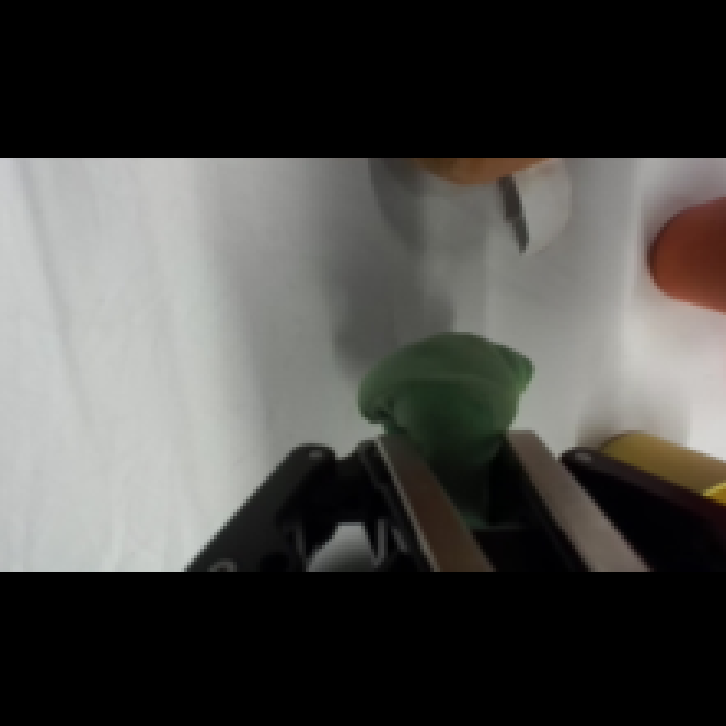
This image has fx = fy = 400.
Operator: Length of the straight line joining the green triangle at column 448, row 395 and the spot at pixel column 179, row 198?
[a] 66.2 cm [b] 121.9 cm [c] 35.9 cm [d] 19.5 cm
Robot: d
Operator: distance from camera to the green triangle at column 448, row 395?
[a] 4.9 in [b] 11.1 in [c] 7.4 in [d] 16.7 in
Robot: a
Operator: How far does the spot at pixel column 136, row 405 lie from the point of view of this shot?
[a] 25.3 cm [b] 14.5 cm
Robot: a
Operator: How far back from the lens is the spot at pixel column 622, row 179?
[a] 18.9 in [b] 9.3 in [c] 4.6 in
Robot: b
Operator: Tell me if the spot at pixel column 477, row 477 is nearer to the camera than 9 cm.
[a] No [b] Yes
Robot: a
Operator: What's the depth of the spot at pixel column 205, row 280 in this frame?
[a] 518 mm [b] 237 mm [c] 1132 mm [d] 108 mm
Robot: b
